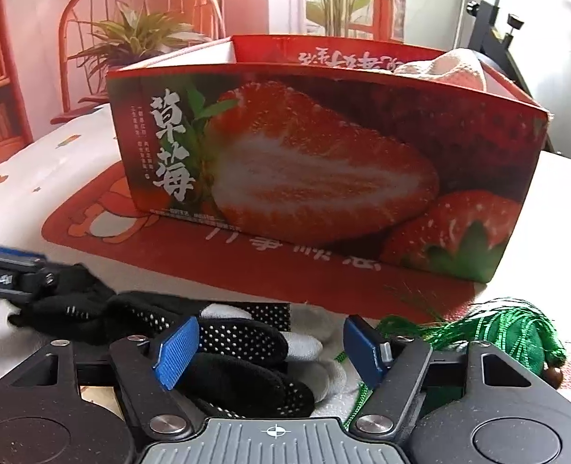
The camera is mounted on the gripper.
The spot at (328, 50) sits 37.5 centimetres from the camera.
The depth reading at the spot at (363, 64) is 37.0 centimetres.
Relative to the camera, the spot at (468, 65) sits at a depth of 20.8 centimetres.
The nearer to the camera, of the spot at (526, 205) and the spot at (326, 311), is the spot at (326, 311).
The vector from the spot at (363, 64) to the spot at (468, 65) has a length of 18.3 centimetres.
